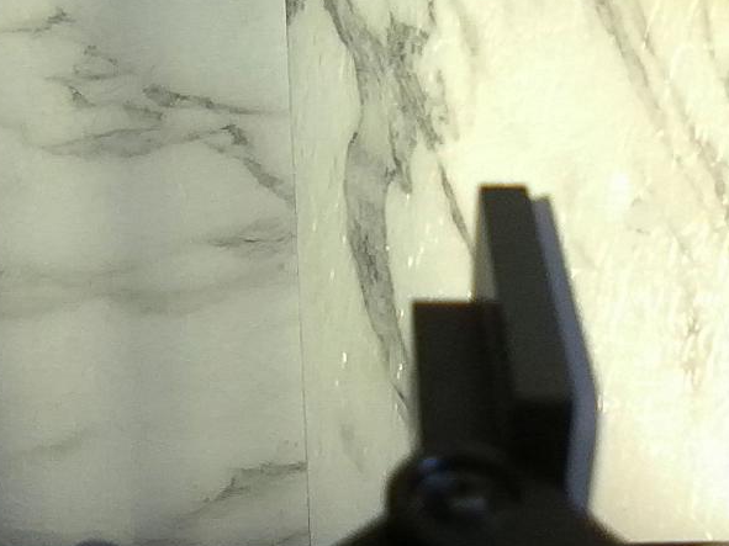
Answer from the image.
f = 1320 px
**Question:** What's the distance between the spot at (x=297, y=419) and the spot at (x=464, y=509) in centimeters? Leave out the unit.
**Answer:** 49

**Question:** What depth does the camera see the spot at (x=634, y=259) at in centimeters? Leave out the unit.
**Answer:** 57

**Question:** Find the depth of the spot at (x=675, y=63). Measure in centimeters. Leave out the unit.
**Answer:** 55

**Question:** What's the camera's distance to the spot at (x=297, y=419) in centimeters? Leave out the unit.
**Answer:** 59

